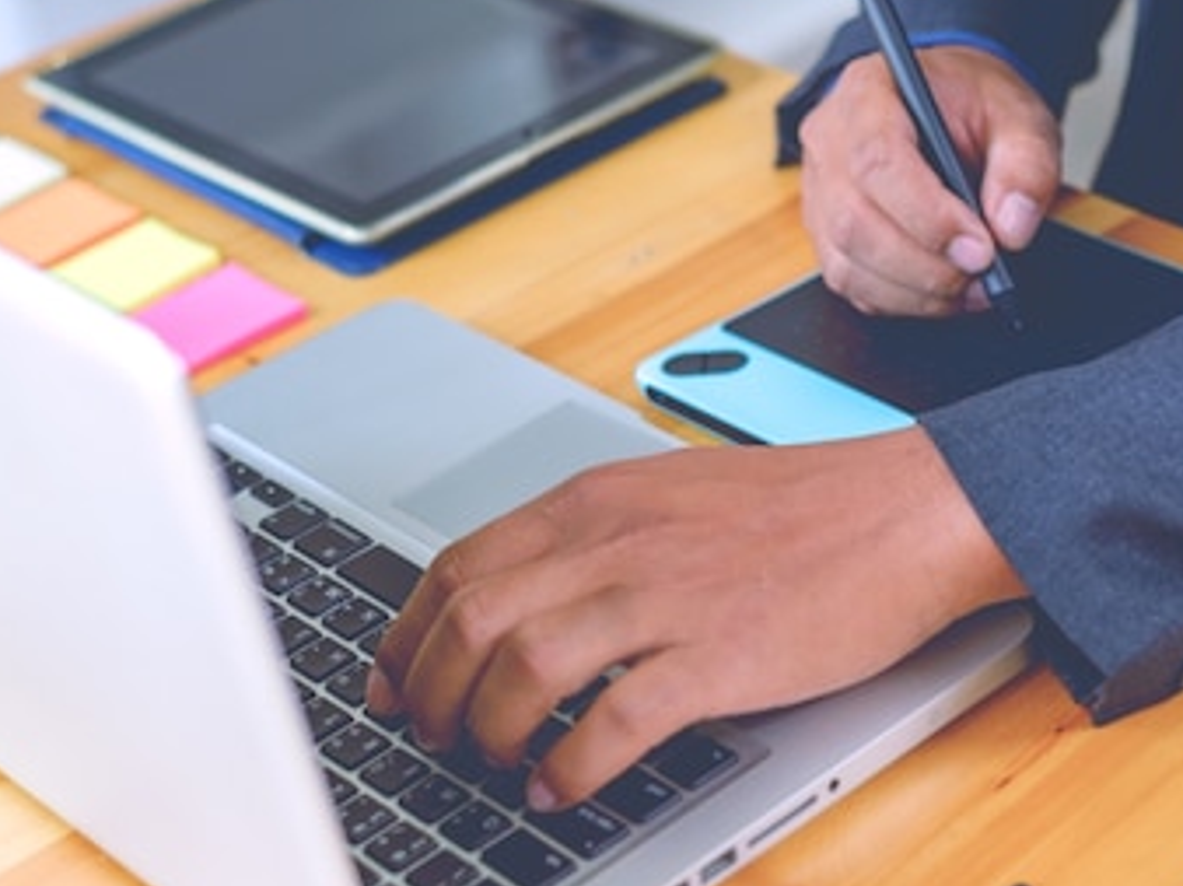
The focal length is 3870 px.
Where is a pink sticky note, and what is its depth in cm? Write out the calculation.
Position in the image: (218, 316)
Opposite edges: (134, 320), (299, 299)
Span in pixels = √((299 − 134)² + (320 − 299)²) = 166 px
Real span ≈ 6.2 cm
Depth = focal length × real span / span in pixels = 3870 × 6.2 / 166 = 144.5 cm
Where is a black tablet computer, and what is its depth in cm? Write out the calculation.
Position in the image: (372, 82)
Opposite edges: (50, 103), (708, 54)
Span in pixels = √((708 − 50)² + (103 − 54)²) = 660 px
Real span ≈ 27.1 cm
Depth = focal length × real span / span in pixels = 3870 × 27.1 / 660 = 158.9 cm
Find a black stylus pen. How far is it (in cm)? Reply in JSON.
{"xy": [925, 117], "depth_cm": 143.2}
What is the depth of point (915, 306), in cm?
139.0
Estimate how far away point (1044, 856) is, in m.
1.156
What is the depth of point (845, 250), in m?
1.399
